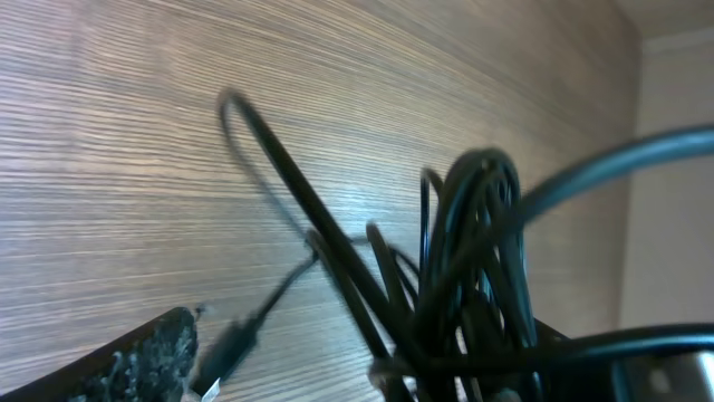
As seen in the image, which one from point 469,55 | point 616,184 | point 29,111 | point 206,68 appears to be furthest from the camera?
point 616,184

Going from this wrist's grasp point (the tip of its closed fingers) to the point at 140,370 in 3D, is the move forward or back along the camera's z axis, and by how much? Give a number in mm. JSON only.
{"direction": "back", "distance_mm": 24}

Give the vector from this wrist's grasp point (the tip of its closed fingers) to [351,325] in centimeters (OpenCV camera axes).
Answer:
(-0.4, 6.9, 20.5)

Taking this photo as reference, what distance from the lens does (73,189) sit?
0.18 m

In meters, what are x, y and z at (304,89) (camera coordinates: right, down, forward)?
(-0.039, -0.080, 0.259)

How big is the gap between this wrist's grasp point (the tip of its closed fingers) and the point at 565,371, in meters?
0.05

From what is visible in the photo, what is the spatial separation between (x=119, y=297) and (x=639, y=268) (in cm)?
93.9

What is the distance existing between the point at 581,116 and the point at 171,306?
63.4 centimetres

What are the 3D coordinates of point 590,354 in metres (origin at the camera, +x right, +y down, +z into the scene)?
(0.047, 0.031, 0.072)

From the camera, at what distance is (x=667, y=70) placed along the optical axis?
76.4 centimetres

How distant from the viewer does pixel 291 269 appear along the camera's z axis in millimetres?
261

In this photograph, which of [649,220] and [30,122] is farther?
[649,220]

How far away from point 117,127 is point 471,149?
32.3cm

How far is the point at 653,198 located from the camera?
0.76 meters

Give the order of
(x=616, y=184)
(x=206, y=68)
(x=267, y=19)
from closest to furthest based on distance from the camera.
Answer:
(x=206, y=68) → (x=267, y=19) → (x=616, y=184)

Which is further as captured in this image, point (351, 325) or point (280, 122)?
point (351, 325)

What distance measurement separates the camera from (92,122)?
183 millimetres

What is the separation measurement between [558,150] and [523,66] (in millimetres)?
151

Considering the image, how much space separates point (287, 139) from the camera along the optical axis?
9.96 inches

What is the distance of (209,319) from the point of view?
0.23 metres

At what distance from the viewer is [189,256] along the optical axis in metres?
0.22

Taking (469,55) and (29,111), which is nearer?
(29,111)

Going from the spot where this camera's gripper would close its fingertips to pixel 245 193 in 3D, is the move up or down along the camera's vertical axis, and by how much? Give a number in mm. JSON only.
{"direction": "up", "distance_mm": 39}

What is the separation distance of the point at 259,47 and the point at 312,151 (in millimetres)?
78

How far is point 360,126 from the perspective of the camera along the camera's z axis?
0.965 feet

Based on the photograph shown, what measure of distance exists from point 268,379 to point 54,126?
19.9 cm

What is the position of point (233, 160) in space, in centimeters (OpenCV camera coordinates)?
(-7.9, -2.7, 23.0)
